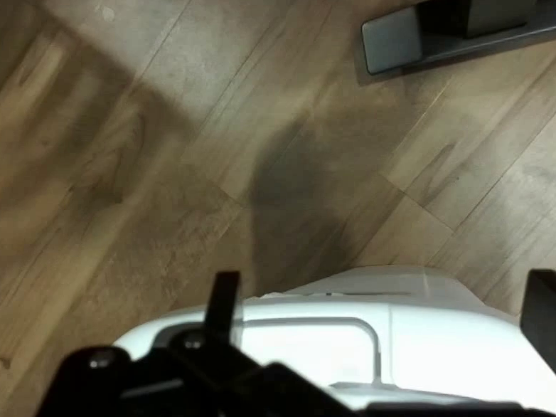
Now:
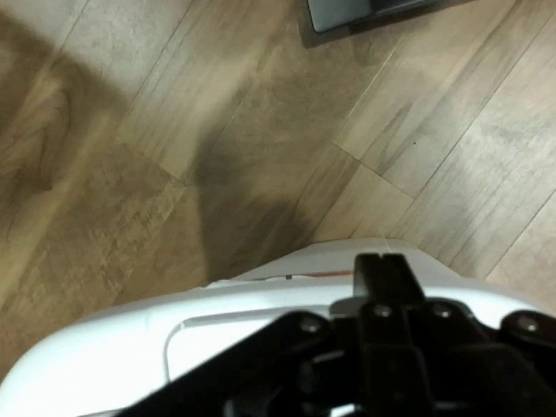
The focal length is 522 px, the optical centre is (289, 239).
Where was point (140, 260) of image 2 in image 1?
[195, 272]
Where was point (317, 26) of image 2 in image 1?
[371, 68]
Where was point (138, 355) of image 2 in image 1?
hidden
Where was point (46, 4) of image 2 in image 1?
[130, 39]
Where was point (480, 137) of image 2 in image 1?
[522, 176]
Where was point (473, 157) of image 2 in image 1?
[514, 195]
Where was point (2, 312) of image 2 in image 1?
[70, 311]
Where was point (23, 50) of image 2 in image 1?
[107, 78]
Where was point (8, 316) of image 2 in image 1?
[75, 315]
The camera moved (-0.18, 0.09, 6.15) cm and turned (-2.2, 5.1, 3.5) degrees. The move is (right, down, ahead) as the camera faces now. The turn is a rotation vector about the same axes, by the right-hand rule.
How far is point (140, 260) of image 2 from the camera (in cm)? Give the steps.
Same point in image 1: (195, 272)
Lens distortion: small
Without the rotation = (195, 272) rotated by (2.2, -5.1, -3.5) degrees = (148, 260)
Shift in x = 148 - 140 = 8 px, too small to triangulate
Estimated depth ≈ 86.8 cm
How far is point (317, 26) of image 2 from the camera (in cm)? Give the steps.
Same point in image 1: (371, 68)
Lens distortion: small
Without the rotation = (371, 68) rotated by (2.2, -5.1, -3.5) degrees = (314, 44)
Shift in y = 44 - 26 = 18 px
Pixels from centre = 44 - 239 = -195 px
Depth = (focal length × move down - pixels from centre × move ahead) / shift = (522 × 0.09 - (-195) × 6.15) / 18 = (46.98 - (-1199.25)) / 18 = 1246.23 / 18 = 69.2 cm
